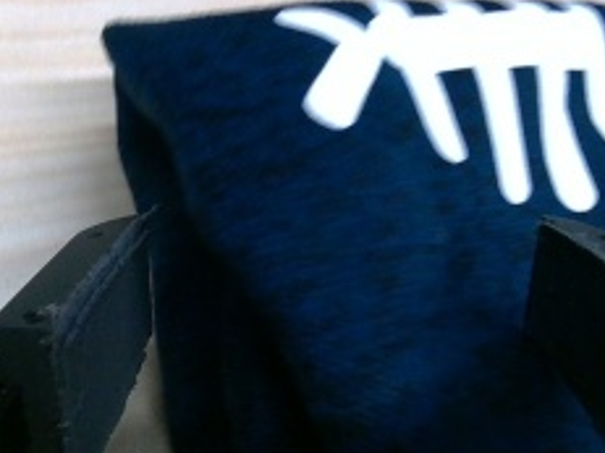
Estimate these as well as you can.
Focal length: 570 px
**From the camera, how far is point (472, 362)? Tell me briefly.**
The camera is 10 cm from point (472, 362).

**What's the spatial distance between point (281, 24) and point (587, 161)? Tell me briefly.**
Somewhere around 8 cm.

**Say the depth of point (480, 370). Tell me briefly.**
Estimated at 9 cm.

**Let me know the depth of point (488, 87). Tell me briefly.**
Roughly 13 cm from the viewpoint.

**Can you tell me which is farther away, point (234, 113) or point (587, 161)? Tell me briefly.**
Point (587, 161) is the more distant one.

